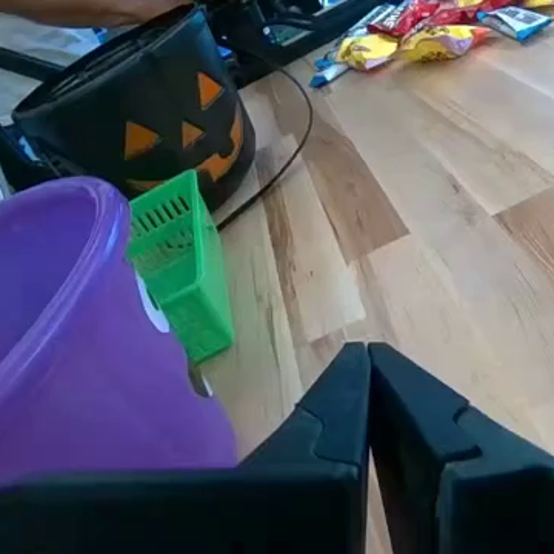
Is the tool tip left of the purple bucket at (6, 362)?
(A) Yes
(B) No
B
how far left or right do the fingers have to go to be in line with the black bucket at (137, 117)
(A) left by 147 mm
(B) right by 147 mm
A
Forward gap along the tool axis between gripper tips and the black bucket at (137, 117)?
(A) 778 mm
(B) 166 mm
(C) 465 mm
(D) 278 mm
D
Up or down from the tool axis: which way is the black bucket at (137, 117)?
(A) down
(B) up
B
